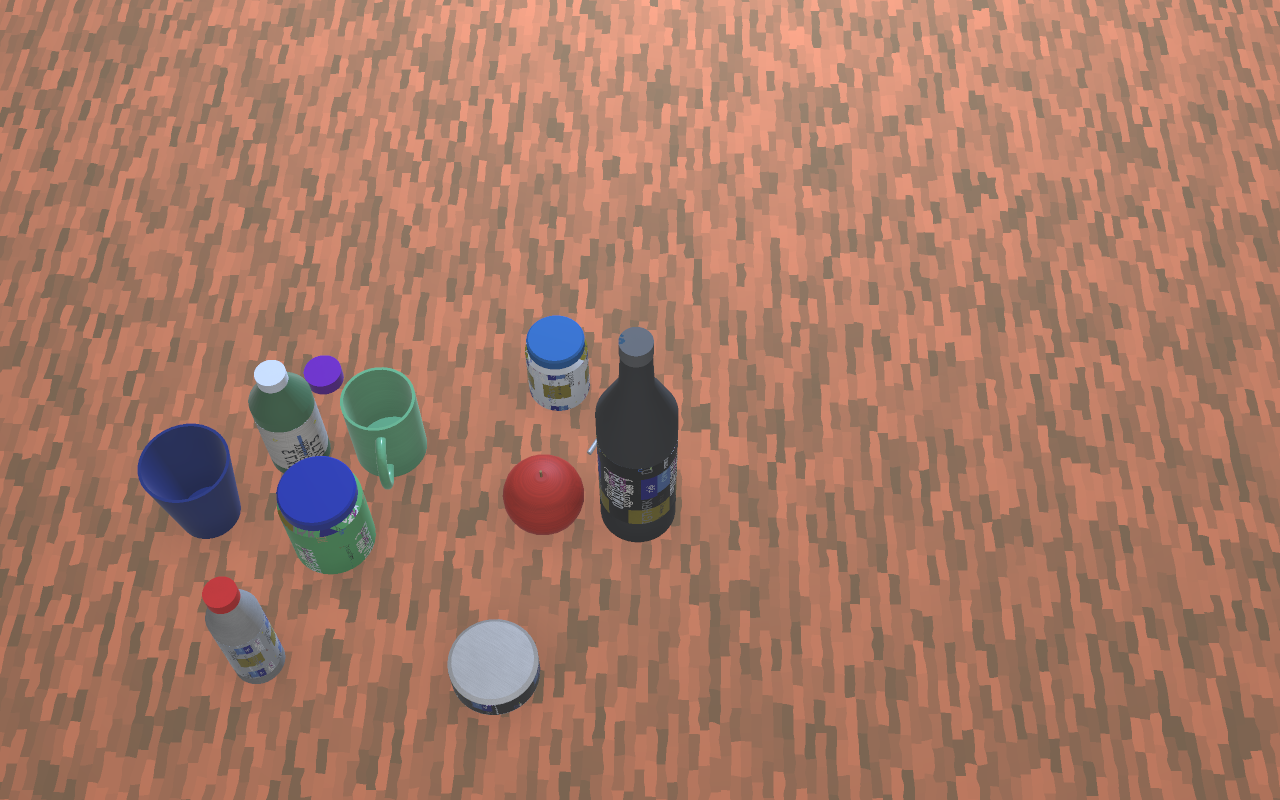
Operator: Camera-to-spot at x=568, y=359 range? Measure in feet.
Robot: approx. 4.8 ft
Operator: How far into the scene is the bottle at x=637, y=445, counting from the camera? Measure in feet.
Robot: approx. 4.3 ft
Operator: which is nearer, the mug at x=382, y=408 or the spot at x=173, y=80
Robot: the mug at x=382, y=408
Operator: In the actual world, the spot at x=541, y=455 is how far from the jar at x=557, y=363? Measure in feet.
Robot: approx. 0.3 ft
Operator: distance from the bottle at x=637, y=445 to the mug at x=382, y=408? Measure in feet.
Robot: approx. 1.1 ft
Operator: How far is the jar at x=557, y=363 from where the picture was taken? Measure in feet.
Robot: approx. 4.8 ft
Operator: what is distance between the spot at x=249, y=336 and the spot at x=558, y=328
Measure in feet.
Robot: approx. 1.2 ft
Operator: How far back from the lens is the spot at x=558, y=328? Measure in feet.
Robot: approx. 4.9 ft
